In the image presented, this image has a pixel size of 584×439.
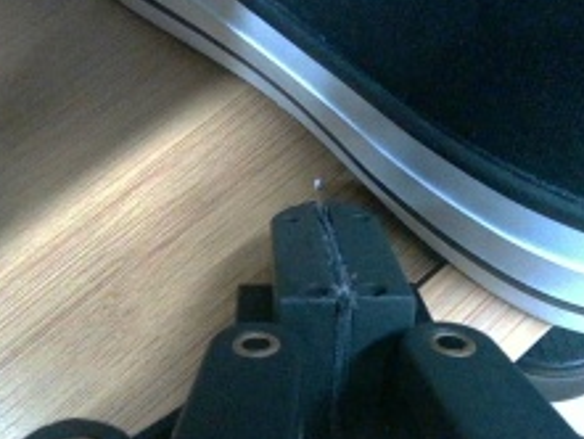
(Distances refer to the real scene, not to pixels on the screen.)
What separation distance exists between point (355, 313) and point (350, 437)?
1.9 centimetres

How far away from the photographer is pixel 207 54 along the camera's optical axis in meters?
0.14

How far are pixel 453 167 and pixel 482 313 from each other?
2.7 centimetres

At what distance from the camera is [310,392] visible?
81 mm

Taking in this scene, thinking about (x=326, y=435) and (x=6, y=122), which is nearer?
(x=326, y=435)

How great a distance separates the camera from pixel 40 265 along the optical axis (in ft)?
0.41

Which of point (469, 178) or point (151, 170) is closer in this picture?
point (469, 178)

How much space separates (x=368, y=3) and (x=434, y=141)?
0.04 metres

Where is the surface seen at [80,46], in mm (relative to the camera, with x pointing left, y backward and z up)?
(56, -150, 46)

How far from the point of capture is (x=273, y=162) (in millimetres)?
127

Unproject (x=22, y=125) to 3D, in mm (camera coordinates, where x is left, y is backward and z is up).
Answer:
(68, -141, 23)

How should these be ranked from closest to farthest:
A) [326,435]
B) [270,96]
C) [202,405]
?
[202,405], [326,435], [270,96]

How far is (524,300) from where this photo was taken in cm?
9.6

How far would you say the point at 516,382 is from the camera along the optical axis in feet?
0.22

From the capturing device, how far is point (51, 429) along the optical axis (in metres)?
0.06

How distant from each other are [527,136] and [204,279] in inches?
2.57

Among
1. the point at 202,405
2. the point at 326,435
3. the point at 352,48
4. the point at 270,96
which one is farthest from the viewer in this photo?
the point at 270,96

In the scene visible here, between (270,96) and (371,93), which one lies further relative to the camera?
(270,96)

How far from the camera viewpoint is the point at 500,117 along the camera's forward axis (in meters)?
0.10

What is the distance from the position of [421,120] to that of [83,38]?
10.1cm

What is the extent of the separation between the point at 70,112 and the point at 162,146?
28 millimetres

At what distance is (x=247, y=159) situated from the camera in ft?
0.42

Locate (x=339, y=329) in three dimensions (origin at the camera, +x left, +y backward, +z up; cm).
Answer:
(-0.6, -7.9, -1.5)
